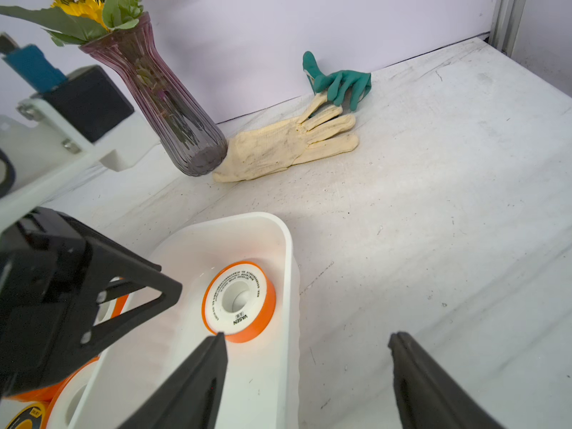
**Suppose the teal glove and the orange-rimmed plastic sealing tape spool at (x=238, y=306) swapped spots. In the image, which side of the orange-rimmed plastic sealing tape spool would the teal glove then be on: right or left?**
left

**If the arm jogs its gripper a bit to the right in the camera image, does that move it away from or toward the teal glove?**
toward

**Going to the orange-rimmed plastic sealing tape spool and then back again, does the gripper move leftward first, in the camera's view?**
yes

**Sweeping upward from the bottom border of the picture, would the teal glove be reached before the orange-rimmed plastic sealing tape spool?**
no

